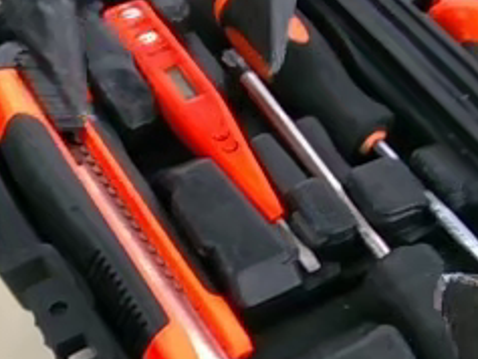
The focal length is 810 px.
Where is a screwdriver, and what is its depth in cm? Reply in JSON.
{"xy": [194, 105], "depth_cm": 25.4}
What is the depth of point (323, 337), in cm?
22.0
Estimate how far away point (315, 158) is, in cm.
24.1
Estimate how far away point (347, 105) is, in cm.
25.1
